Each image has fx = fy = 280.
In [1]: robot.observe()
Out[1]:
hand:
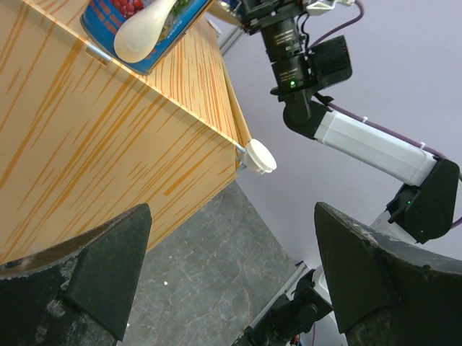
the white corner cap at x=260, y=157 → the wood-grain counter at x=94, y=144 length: 139 millimetres
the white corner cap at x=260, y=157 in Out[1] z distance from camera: 251 millimetres
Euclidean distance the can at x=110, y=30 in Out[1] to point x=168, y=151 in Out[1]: 99 millimetres
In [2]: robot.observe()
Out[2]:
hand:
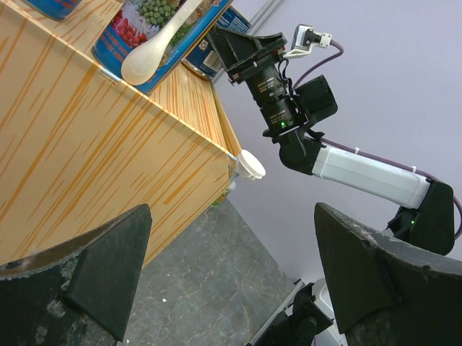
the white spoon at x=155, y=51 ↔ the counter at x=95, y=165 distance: 118 millimetres
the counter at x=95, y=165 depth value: 259 millimetres
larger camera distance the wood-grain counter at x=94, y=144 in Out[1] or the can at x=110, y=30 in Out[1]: The wood-grain counter
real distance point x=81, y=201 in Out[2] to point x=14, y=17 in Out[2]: 163 millimetres
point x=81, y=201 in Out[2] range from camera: 280 millimetres
